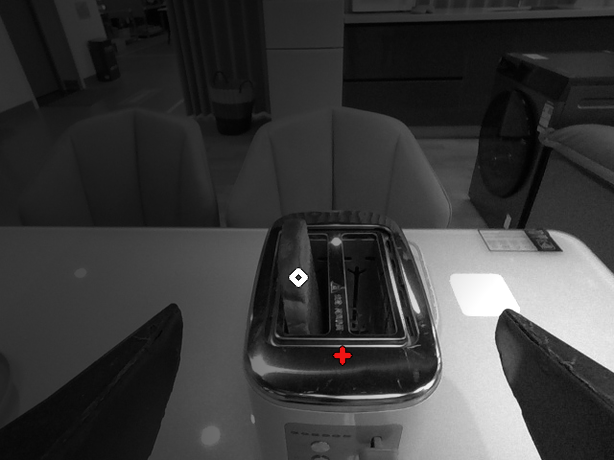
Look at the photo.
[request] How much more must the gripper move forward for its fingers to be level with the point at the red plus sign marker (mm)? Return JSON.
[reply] {"value_mm": 118}
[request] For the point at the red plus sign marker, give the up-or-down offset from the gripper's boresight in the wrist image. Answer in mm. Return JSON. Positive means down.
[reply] {"down_mm": 143}
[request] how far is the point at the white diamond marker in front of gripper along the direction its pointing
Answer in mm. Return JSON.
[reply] {"value_mm": 166}
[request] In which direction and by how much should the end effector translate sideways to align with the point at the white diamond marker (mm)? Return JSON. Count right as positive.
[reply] {"right_mm": -15}
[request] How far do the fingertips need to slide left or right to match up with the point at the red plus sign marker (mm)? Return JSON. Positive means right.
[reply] {"right_mm": 17}
